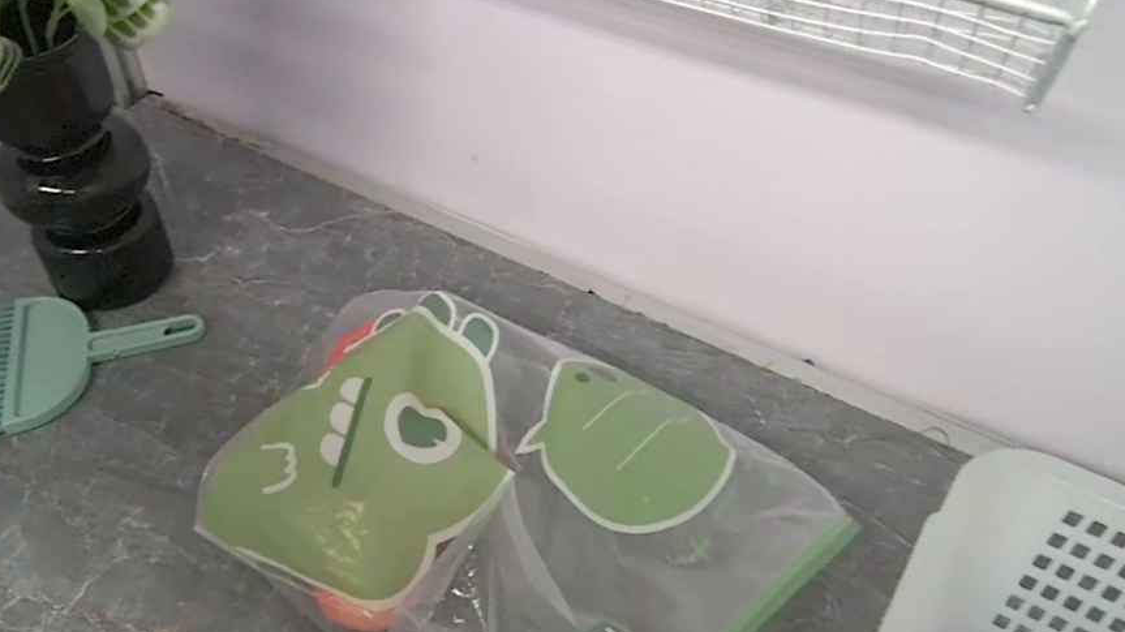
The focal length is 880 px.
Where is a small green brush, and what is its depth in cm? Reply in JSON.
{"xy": [3, 368], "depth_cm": 61.0}
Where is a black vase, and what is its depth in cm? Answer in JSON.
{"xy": [72, 166], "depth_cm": 58.7}
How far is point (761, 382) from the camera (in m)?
0.602
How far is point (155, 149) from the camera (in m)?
0.783
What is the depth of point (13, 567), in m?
0.517
